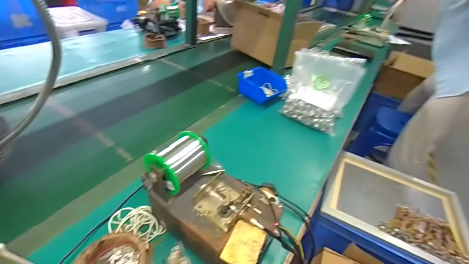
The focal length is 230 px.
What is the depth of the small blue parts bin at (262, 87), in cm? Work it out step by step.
Endpoints: (237, 85), (287, 85)
Physical size ≈ 16.3 cm
Size in the image = 287 − 237 = 50 px
Distance = focal length × physical size ÷ size in the image = 230 × 16.3 ÷ 50 = 75.0 cm
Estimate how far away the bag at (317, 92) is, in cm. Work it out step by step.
Endpoints: (333, 54), (312, 128)
Physical size ≈ 21.5 cm
Size in the image = √((333 − 312)² + (128 − 54)²) = 77 px
Distance = focal length × physical size ÷ size in the image = 230 × 21.5 ÷ 77 = 64.2 cm
